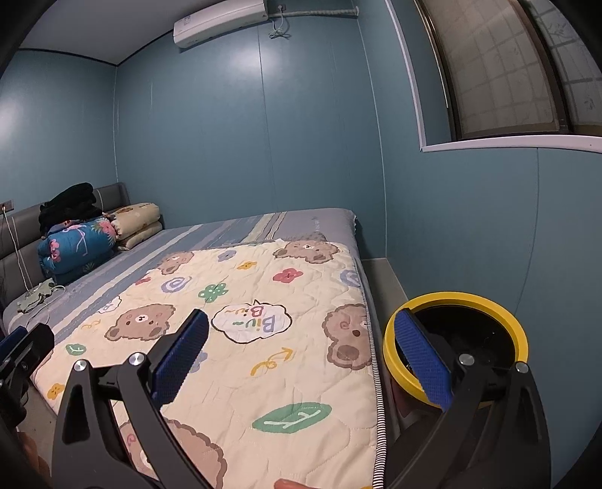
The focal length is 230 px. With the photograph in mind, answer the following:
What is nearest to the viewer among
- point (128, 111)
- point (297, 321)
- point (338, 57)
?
point (297, 321)

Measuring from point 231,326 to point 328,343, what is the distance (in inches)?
8.87

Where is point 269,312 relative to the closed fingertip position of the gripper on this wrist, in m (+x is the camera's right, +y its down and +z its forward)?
(-0.075, 0.120, 0.383)

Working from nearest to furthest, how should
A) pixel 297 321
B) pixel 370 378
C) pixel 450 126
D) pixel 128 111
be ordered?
pixel 370 378 < pixel 297 321 < pixel 450 126 < pixel 128 111

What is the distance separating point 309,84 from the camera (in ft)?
4.97

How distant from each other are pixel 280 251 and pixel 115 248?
5.127 ft

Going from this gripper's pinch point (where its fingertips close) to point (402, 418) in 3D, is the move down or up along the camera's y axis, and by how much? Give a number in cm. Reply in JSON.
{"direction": "down", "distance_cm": 19.2}

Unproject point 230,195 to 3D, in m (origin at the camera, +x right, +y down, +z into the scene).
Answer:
(-0.608, -0.417, 1.890)

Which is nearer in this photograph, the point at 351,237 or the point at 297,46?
the point at 351,237

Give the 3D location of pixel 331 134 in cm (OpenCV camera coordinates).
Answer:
(22.8, -84.1, 163.6)

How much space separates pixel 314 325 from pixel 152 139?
234.8 centimetres

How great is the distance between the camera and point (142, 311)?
0.56m

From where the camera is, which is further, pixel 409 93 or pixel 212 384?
pixel 409 93

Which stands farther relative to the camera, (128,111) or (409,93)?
(128,111)

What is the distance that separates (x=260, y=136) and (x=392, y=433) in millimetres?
1915

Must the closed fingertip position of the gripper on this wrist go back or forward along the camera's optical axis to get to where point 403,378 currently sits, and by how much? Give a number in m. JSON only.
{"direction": "forward", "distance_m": 0.120}

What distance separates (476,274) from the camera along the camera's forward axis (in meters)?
0.55

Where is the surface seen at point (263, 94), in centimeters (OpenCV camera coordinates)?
(-30.8, -121.5, 157.8)

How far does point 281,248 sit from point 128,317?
589mm

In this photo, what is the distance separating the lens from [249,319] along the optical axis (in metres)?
0.50

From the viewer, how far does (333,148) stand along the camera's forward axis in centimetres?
166.9

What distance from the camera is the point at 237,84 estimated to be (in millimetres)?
1561

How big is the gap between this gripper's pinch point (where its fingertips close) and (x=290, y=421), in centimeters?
23.0

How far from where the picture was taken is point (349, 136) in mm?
1621

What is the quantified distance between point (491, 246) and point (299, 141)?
1.55 meters

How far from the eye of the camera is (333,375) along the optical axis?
31.4 cm

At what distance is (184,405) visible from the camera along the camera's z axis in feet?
0.88
